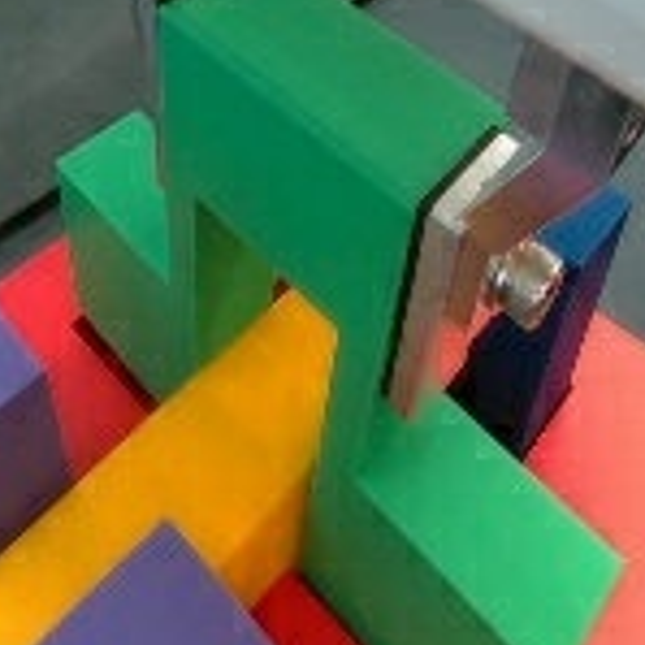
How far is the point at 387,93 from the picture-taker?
12.5 cm

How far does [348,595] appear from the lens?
0.548ft

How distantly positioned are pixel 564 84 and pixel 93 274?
0.150 metres

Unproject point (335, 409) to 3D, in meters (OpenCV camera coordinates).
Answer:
(0.002, 0.014, 0.141)

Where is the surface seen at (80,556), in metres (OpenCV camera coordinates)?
(-0.055, 0.039, 0.146)

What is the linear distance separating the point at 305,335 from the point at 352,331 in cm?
6.2

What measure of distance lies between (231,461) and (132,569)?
5.0 centimetres

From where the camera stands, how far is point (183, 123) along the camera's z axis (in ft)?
0.467

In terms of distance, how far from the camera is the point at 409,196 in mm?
109

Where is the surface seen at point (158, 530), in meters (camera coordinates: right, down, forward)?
(-0.030, 0.029, 0.120)

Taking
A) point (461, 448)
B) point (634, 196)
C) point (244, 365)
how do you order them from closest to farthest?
point (461, 448) → point (244, 365) → point (634, 196)

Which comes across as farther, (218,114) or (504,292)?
(218,114)

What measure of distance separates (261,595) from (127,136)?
108mm

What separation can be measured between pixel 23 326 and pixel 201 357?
0.271 feet

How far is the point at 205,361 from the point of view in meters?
0.180

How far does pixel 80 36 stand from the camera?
36.7 cm

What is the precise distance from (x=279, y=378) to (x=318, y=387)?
0.010 meters

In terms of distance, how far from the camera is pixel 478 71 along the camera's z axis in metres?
0.458

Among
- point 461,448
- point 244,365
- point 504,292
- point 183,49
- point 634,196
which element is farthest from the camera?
point 634,196

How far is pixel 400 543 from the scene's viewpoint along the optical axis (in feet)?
0.470

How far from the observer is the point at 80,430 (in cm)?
20.0

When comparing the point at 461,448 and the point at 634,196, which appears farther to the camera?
the point at 634,196

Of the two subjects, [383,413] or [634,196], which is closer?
[383,413]
